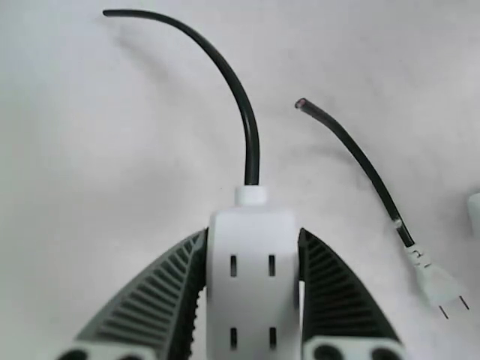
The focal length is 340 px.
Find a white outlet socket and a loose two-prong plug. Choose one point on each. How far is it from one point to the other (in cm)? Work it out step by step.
White outlet socket: pixel (251, 301), depth ~ 10.6 cm
Loose two-prong plug: pixel (442, 286), depth ~ 20.4 cm
Difference across the image ~ 12.1 cm
Depth difference = 20.4 - 10.6 = 9.8 cm
Distance = sqrt(difference across the image**2 + depth difference**2) = sqrt(12.1**2 + 9.8**2) = 15.6 cm
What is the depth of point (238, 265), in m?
0.109
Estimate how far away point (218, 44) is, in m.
0.175
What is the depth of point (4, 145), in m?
0.200
